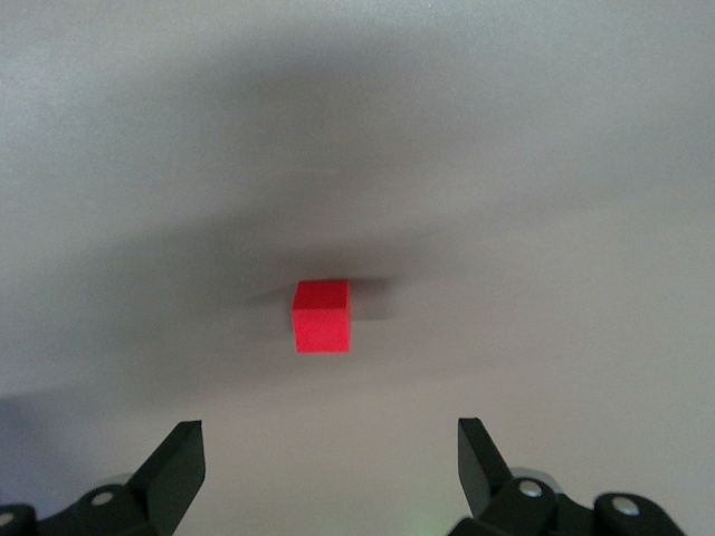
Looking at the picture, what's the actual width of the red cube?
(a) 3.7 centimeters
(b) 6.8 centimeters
a
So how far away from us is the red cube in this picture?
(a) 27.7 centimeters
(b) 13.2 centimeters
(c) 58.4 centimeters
a
